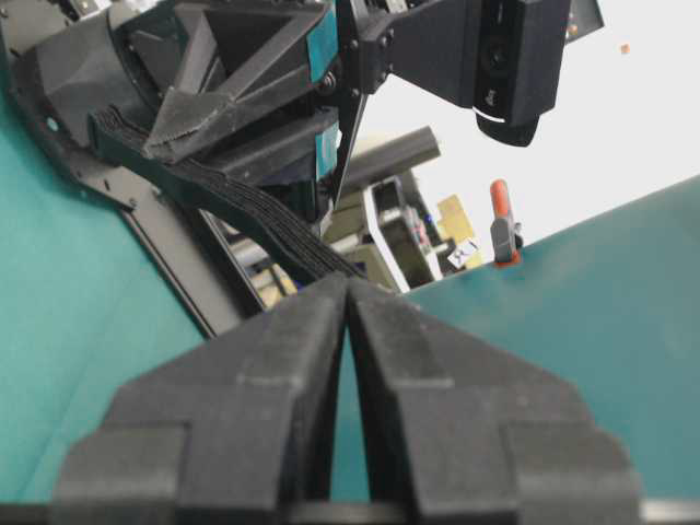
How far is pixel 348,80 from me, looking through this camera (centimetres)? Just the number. 34.1
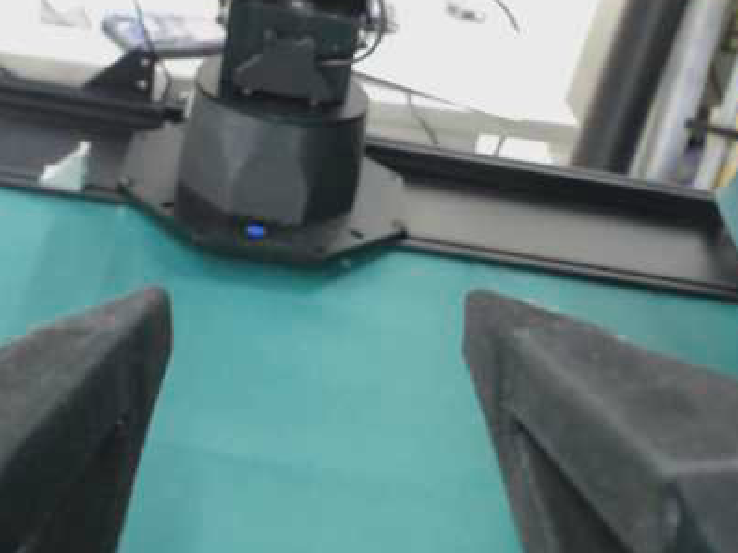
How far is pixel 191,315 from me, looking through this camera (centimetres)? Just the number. 71.5
